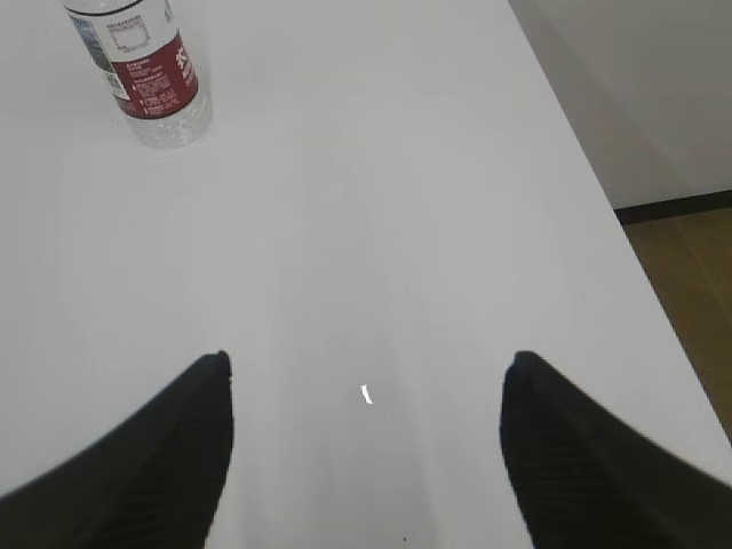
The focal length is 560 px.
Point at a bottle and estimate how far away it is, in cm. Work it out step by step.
Position in the image: (130, 37)
Edges: (107, 81), (182, 43)
Apparent size = √((182 − 107)² + (81 − 43)²) = 84 px
Real size ≈ 5.8 cm
Depth = focal length × real size ÷ apparent size = 560 × 5.8 ÷ 84 = 38.7 cm
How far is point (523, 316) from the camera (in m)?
0.363
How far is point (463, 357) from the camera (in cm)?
34.8
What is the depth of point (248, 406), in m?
0.337
